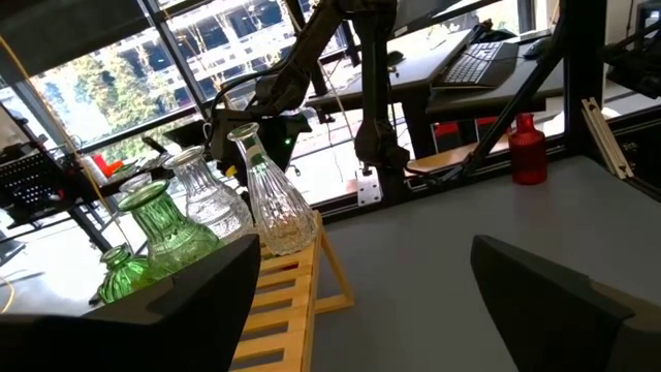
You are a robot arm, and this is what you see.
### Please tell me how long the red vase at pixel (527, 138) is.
0.128 metres

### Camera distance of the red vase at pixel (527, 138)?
0.590 metres

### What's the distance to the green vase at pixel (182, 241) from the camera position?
0.314 metres

